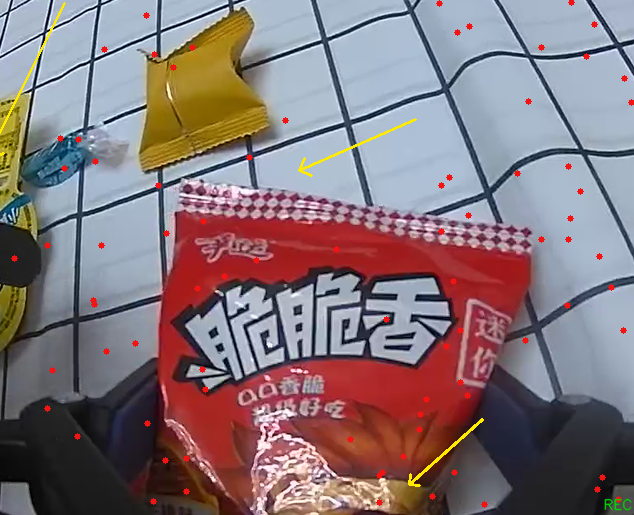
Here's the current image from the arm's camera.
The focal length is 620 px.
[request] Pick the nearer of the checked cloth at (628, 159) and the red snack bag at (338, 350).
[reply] red snack bag
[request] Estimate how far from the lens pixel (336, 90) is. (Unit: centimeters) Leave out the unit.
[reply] 23.0
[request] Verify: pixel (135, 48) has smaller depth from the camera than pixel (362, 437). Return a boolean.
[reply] false
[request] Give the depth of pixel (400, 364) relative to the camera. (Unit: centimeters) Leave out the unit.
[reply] 12.8
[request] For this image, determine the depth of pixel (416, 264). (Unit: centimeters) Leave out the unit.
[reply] 14.0
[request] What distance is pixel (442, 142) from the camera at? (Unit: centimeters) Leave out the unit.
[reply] 20.6
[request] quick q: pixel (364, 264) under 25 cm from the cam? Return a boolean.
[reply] true
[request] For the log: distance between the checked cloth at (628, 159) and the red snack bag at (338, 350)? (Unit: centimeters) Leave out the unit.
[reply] 12.2
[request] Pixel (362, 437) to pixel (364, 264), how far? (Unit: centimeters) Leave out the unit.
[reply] 3.9
